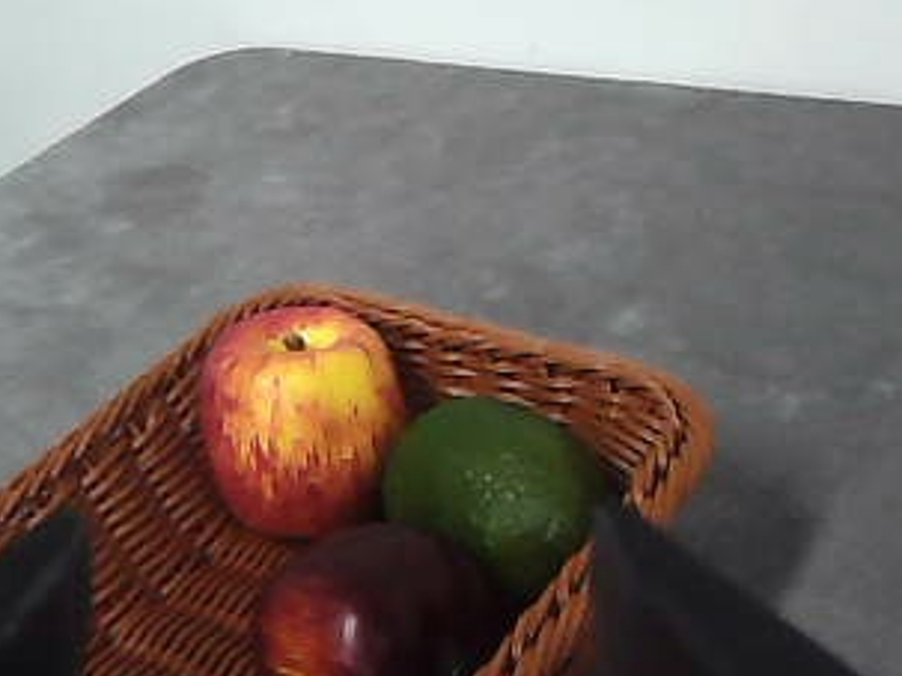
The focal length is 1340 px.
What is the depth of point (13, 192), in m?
0.805
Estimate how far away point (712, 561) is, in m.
0.422
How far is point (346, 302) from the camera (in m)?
0.481
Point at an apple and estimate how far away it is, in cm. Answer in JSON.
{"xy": [379, 620], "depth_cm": 34.3}
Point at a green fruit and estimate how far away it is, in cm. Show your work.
Location: (483, 472)
Opposite edges: (459, 543), (538, 413)
Apparent size = sqrt((538 - 459)**2 + (543 - 413)**2) = 152 px
Real size ~ 4.6 cm
Distance = focal length * real size / apparent size = 1340 * 4.6 / 152 = 40.6 cm
